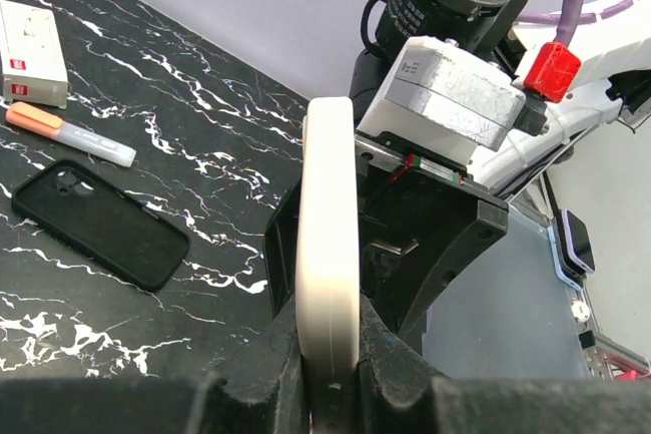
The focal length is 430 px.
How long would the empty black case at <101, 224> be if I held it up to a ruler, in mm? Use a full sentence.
In real life, the empty black case at <101, 224> is about 155mm long.
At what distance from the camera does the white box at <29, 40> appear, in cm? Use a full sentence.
In camera coordinates, the white box at <29, 40> has a depth of 44.1cm.
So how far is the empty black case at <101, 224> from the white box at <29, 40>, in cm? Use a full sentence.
A straight line from the empty black case at <101, 224> to the white box at <29, 40> would be 21.3cm long.
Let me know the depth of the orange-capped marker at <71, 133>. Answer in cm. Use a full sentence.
From the lens, the orange-capped marker at <71, 133> is about 43.4cm away.
